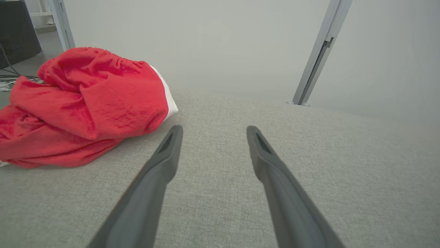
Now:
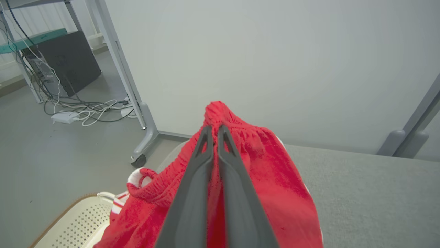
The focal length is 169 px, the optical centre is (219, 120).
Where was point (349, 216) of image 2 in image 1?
[214, 109]
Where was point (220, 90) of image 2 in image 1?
[157, 59]
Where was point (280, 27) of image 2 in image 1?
[203, 8]
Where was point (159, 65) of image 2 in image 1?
[102, 31]
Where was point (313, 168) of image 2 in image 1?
[204, 94]
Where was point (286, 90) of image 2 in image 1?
[210, 63]
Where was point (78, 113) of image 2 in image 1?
[7, 84]
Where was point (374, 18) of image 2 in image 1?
[265, 10]
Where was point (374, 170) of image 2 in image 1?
[245, 98]
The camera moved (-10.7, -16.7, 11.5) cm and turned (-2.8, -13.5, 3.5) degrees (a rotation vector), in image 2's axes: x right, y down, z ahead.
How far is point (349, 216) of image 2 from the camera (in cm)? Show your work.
Match in image 1: (214, 109)
Lens distortion: too large to triangulate
Depth ~ 21.7 cm
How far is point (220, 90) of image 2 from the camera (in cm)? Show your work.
Match in image 1: (157, 59)
Lens distortion: small
Without the rotation = (157, 59) rotated by (2.8, 13.5, -3.5) degrees = (195, 56)
Parallax in y = 56 - 90 = -34 px
Pixels from centre = 56 - 120 = -64 px
Depth = (focal length * move down - pixels from centre * move ahead) / parallax = (169 * (-16.7) - (-64) * 11.5) / (-34) = (-2822.3 - (-736)) / (-34) = -2086.3 / (-34) = 61.4 cm
